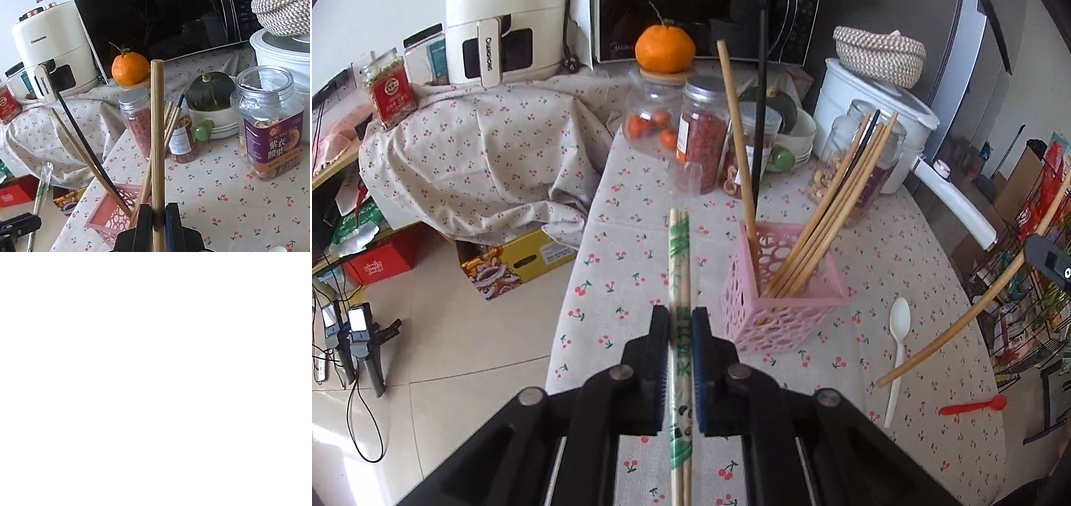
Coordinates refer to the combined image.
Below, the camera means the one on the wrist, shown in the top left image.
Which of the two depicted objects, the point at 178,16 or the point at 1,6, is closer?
the point at 178,16

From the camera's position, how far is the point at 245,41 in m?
0.569

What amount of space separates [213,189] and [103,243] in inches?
8.17

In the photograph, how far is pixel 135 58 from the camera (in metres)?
0.494

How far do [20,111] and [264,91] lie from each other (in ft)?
2.512

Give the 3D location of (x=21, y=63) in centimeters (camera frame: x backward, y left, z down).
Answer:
(-73.6, 47.5, -23.3)

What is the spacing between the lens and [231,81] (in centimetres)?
46.6

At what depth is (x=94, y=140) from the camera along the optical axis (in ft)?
2.346

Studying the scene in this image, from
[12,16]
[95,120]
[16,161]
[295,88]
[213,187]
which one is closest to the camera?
[295,88]

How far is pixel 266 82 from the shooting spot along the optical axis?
311mm

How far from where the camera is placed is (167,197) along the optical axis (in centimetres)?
39.7

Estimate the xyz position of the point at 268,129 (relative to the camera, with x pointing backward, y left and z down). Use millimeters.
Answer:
(-298, -154, 2)

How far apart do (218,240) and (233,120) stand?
8.86 inches

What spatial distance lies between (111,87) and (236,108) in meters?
0.413

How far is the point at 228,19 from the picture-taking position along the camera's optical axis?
1.743 feet

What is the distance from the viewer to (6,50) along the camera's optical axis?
2.813 feet

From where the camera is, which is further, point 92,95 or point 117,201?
point 92,95
